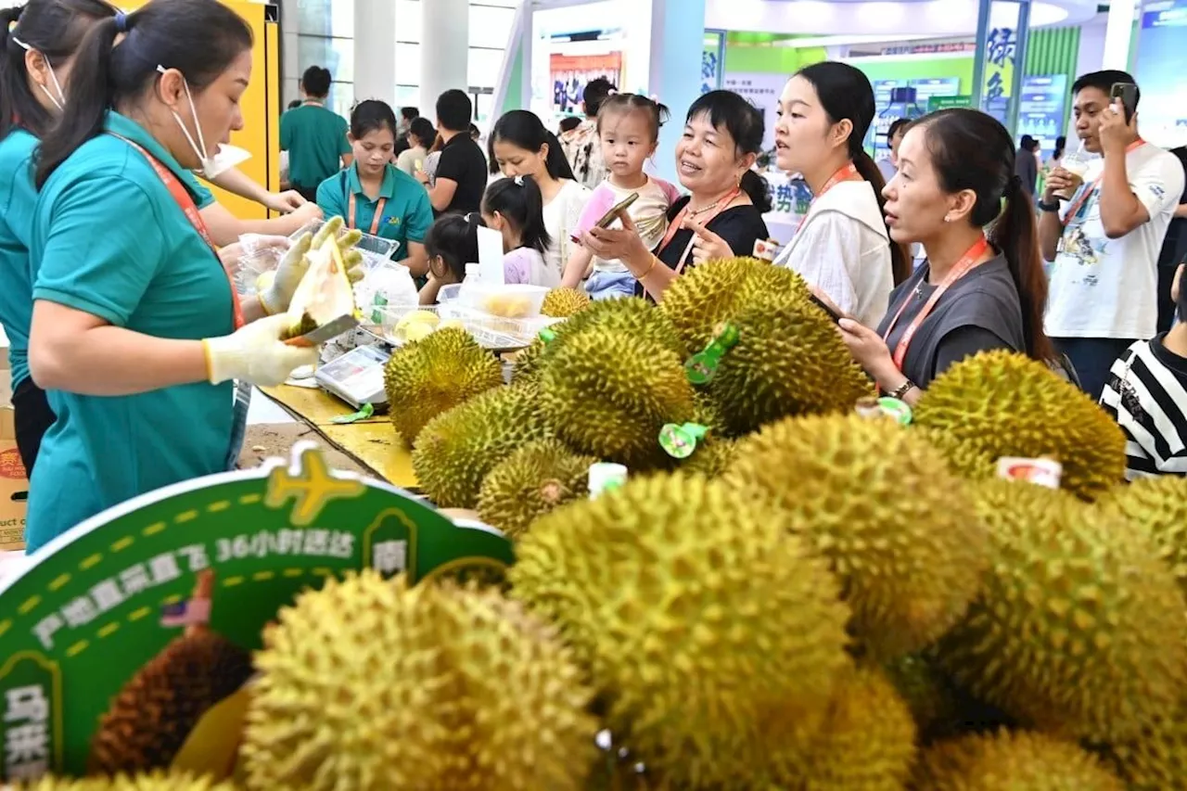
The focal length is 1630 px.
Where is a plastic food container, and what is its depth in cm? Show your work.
Position in the image: (504, 299)
Endpoints: (458, 297), (542, 301)
Span in pixels = √((542 - 458)² + (301 - 297)²) = 84 px
True span ≈ 16.3 cm
Distance from the camera = focal length · true span / span in pixels = 1630 · 16.3 / 84 = 316.3 cm
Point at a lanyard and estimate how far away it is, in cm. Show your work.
Position in the image: (189, 215)
Endpoints: (113, 132), (244, 322)
Span in pixels = √((244 - 113)² + (322 - 132)²) = 231 px
True span ≈ 31.1 cm
Distance from the camera = focal length · true span / span in pixels = 1630 · 31.1 / 231 = 219.5 cm
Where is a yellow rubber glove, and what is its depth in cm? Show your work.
Position in the image: (255, 354)
Endpoints: (207, 359), (317, 350)
Span in pixels = √((317 - 207)² + (359 - 350)²) = 110 px
True span ≈ 13.9 cm
Distance from the camera = focal length · true span / span in pixels = 1630 · 13.9 / 110 = 206.0 cm
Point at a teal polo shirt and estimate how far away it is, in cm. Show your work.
Position in the image: (134, 291)
Endpoints: (122, 502), (126, 120)
Span in pixels = √((126 - 122)² + (502 - 120)²) = 382 px
True span ≈ 50.2 cm
Distance from the camera = focal length · true span / span in pixels = 1630 · 50.2 / 382 = 214.2 cm
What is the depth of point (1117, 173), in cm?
389.3
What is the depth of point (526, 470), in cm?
179.1
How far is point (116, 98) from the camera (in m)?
2.215
